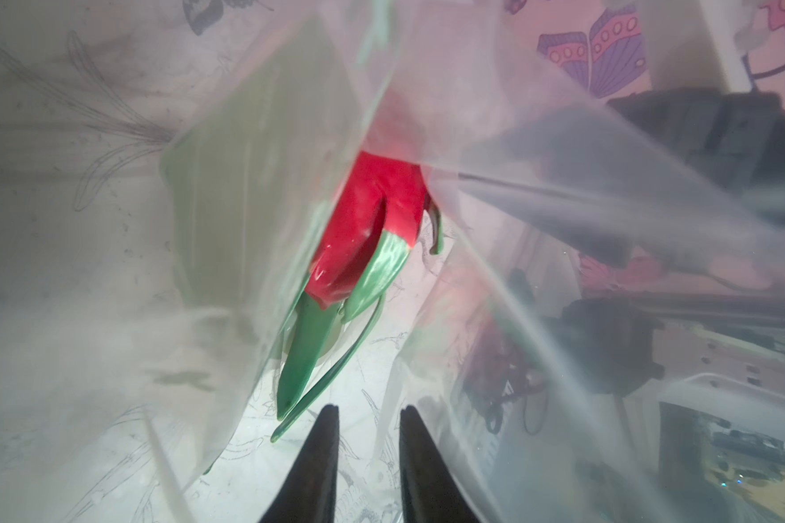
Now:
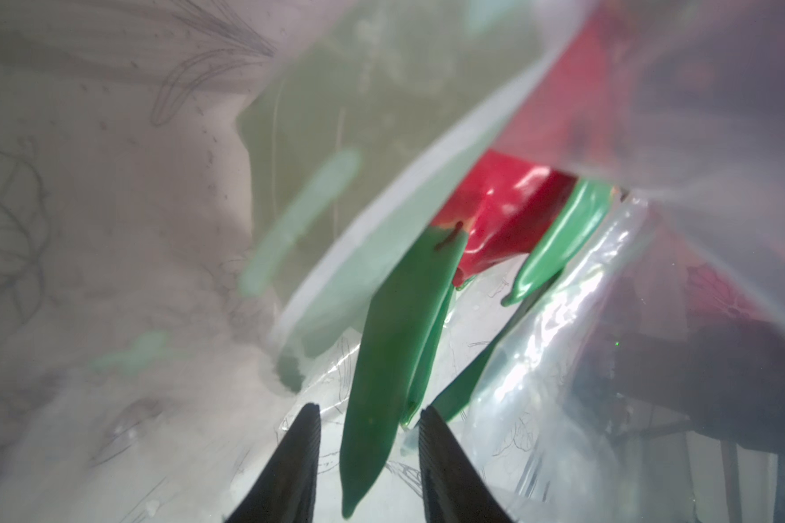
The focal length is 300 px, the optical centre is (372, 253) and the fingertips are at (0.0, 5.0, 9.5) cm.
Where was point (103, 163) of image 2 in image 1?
[35, 246]
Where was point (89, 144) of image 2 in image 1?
[22, 233]
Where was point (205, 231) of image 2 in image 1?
[124, 285]
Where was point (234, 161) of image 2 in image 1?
[146, 229]
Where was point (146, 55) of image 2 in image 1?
[66, 159]
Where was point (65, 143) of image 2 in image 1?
[3, 236]
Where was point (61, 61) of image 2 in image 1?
out of view
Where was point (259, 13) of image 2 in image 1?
[159, 110]
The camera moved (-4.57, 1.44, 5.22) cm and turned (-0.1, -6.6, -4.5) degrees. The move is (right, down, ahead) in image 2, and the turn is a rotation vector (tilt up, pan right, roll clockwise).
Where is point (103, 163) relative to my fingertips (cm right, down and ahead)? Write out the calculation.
Match in image 1: (35, 246)
Lens distortion: small, but non-square pixels can throw off triangulation
Estimated depth ≈ 10.5 cm
Right of the camera ≈ -9.4 cm
Down from the camera ≈ -2.9 cm
Offset = (right, down, depth) - fingertips = (-9.4, -2.9, 10.5) - (0.0, 5.0, 9.5) = (-9.4, -7.9, 1.0) cm
Is that point where the fingertips would close? no
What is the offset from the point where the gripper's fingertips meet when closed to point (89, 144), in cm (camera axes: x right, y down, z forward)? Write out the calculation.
Match in image 1: (22, 233)
Lens distortion: small
Corrected for the turn = (22, 233) rotated by (0.1, 6.6, 4.5) degrees = (96, 212)
Shift in y = 212 - 144 = 68 px
Pixels from centre = 212 - 253 = -41 px
Depth = (focal length * move down - pixels from centre * move ahead) / shift = (300 * 1.44 - (-41) * 5.22) / 68 = (432 - (-214.02)) / 68 = 646.02 / 68 = 9.5 cm
Right of the camera ≈ -9.0 cm
Down from the camera ≈ -3.2 cm
Offset = (right, down, depth) - fingertips = (-9.0, -3.2, 9.5) - (0.0, 5.0, 9.5) = (-9.0, -8.2, 0.0) cm
Is that point where the fingertips would close? no
